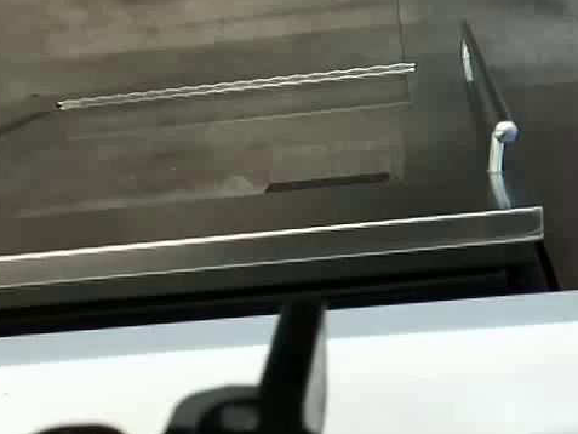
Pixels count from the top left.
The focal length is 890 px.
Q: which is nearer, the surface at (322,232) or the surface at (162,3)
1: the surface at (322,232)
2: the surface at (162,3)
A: 1
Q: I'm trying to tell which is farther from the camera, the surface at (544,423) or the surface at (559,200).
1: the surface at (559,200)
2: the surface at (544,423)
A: 1
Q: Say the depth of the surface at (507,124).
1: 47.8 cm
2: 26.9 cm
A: 1
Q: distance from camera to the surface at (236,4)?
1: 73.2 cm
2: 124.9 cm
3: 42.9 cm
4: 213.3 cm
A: 2
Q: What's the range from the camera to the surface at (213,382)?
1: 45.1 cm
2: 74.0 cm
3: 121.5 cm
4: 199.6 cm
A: 1
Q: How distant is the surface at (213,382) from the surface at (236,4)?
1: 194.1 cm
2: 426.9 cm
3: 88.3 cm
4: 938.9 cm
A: 3
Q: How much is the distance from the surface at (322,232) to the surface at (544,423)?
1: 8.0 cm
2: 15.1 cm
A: 2
